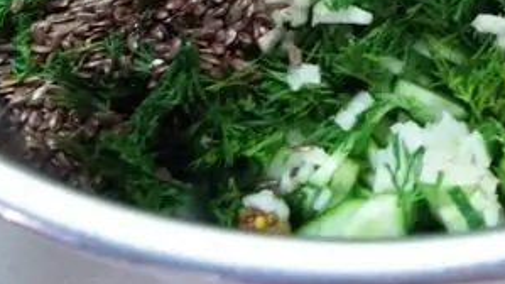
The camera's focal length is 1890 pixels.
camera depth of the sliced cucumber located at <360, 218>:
0.421 meters.
